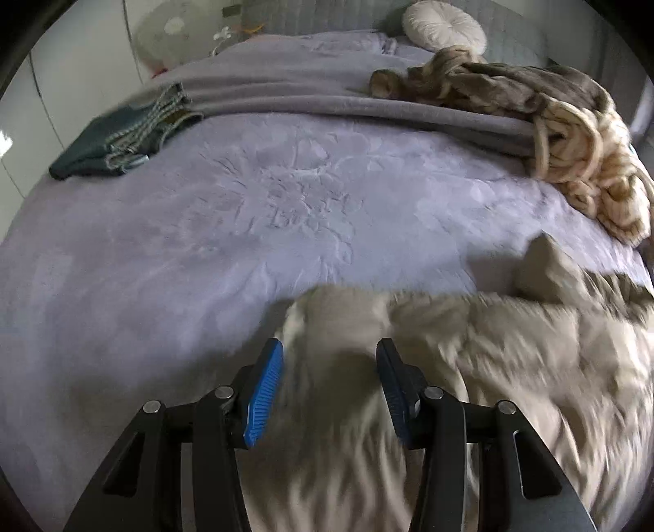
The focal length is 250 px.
For the log: distance between the lavender bed cover seen at (245, 228) and the spot at (210, 412)? In cm, please. Number only.
=> 15.7
Find the beige puffer jacket and give the pixel.
=> (490, 368)
